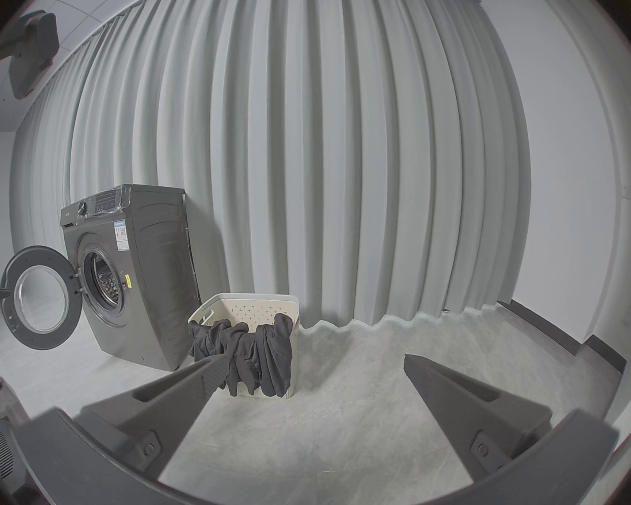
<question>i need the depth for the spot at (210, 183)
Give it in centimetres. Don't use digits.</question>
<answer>Ninety-three centimetres.</answer>
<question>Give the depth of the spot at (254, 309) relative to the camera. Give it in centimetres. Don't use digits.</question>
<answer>Seventy-eight centimetres.</answer>
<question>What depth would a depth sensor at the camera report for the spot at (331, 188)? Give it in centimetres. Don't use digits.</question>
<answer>Ninety-four centimetres.</answer>
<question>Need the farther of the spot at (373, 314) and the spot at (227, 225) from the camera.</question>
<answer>The spot at (373, 314).</answer>
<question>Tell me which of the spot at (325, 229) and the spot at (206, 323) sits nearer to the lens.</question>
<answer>The spot at (206, 323).</answer>
